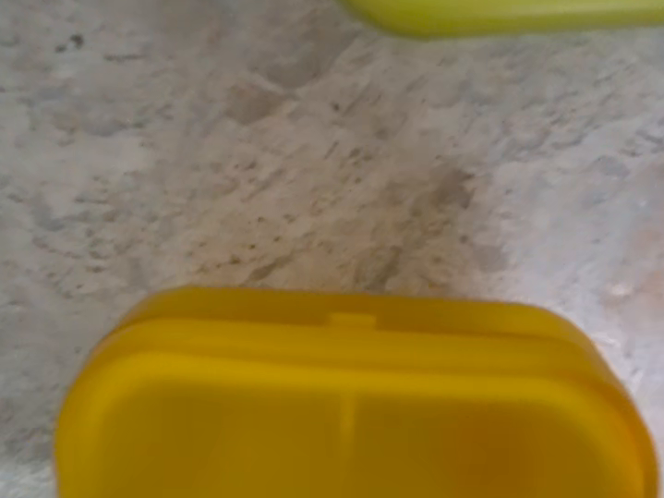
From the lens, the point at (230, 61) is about 8.6 cm away.
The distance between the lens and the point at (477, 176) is 9.2 cm.
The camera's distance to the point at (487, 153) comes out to 9.1 cm.
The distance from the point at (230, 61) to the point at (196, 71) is 0.5 cm.
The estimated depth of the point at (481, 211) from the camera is 9.4 cm.
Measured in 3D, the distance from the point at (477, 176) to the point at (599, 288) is 2.8 cm.
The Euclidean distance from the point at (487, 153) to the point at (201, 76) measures 4.3 cm.
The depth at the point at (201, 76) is 8.6 cm.
